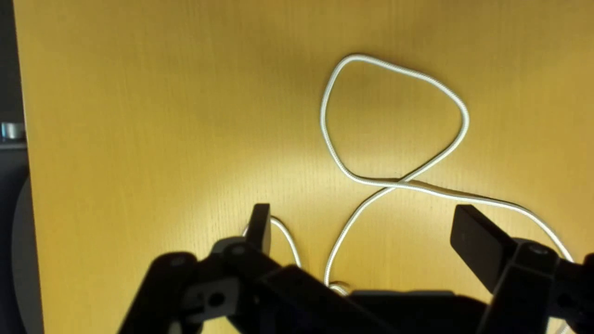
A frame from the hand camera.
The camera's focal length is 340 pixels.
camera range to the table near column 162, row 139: 40.1 centimeters
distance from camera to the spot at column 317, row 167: 38.4 centimeters
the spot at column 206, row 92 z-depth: 38.4 centimeters
